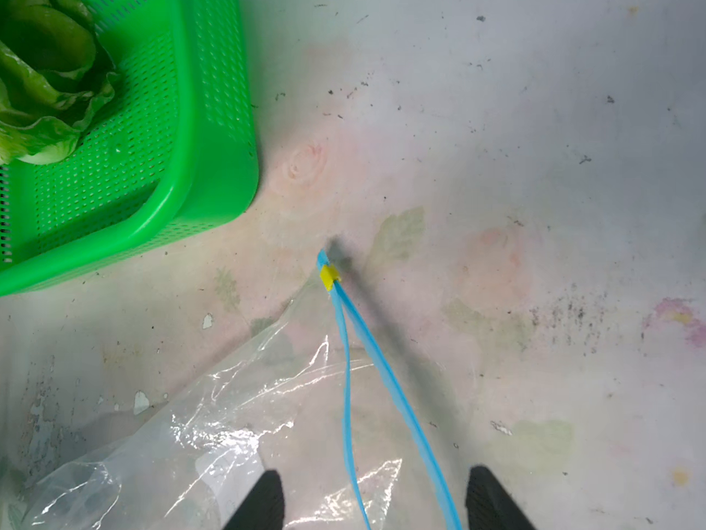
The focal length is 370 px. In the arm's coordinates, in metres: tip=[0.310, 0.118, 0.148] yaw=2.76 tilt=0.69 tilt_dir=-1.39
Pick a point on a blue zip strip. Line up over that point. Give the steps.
Blue zip strip: pixel (450, 524)
Where the gripper would land: (460, 391)
Offset right in the image ≈ -0.007 m
Offset up in the image ≈ -0.072 m
Image right, in the arm's axes = (cos(yaw), sin(yaw)) = (cos(2.76), sin(2.76)) = (-0.928, 0.372)
Image up, in the arm's axes = (-sin(yaw), cos(yaw)) = (-0.372, -0.928)
Move = offset right · image right + offset up · image up = -0.007 · (-0.928, 0.372) + (-0.072) · (-0.372, -0.928) = (0.033, 0.064) m
New position = tip + move = (0.310, 0.118) + (0.033, 0.064) = (0.343, 0.182) m
Distance to move = √(0.033² + 0.064²) = 0.072 m
Already lined up (within 0.02 m)? 0.072 ≥ 0.02, so no
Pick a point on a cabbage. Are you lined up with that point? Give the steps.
Cabbage: pixel (21, 87)
Where the gripper would land: (460, 391)
Offset right in the image ≈ -0.311 m
Offset up in the image ≈ 0.200 m
Image right, in the arm's axes = (cos(yaw), sin(yaw)) = (cos(2.76), sin(2.76)) = (-0.928, 0.372)
Image up, in the arm's axes = (-sin(yaw), cos(yaw)) = (-0.372, -0.928)
Move = offset right · image right + offset up · image up = -0.311 · (-0.928, 0.372) + 0.200 · (-0.372, -0.928) = (0.214, -0.301) m
New position = tip + move = (0.310, 0.118) + (0.214, -0.301) = (0.524, -0.183) m
Distance to move = √(0.214² + (-0.301)²) = 0.369 m
Lined up (within 0.02 m)? 0.369 ≥ 0.02, so no
